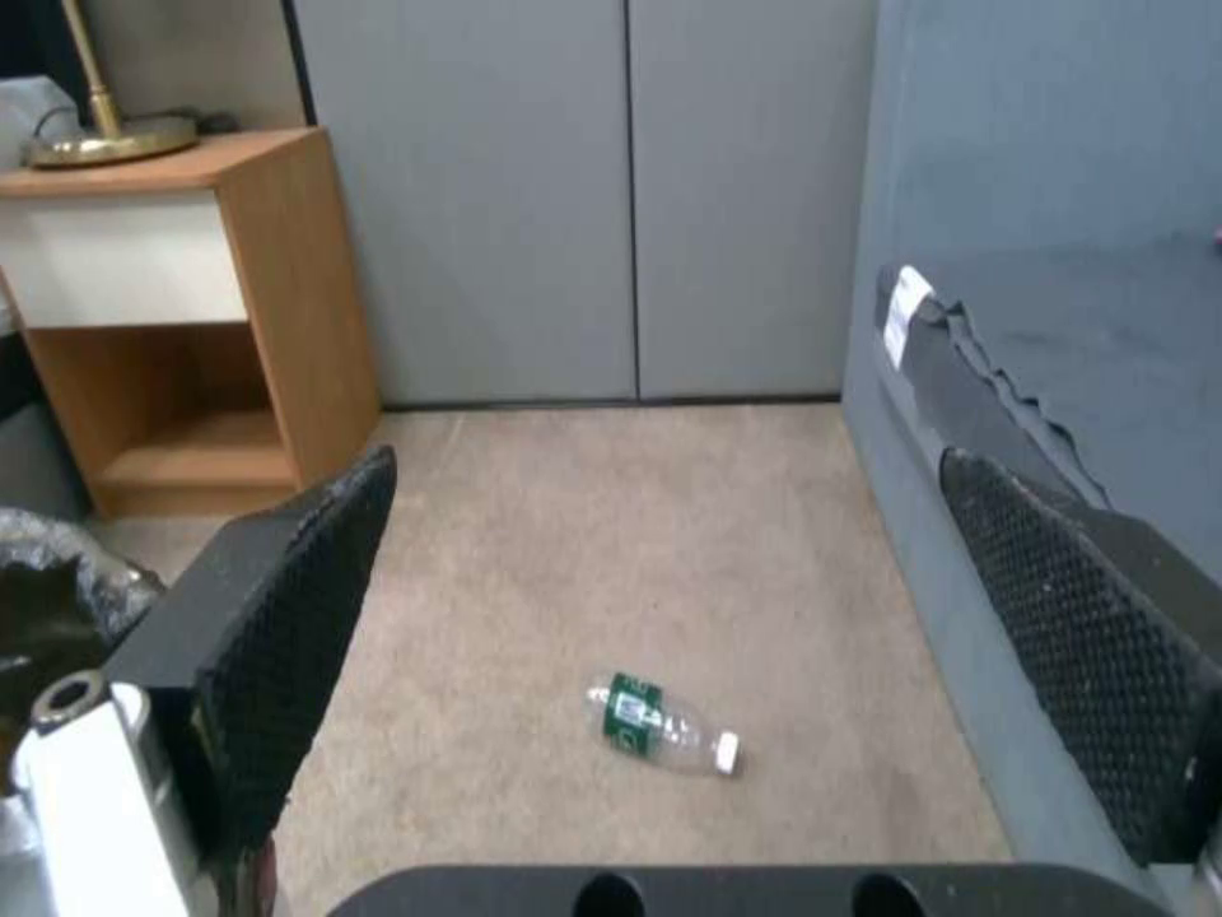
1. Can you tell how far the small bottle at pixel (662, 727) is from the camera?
28.6 in
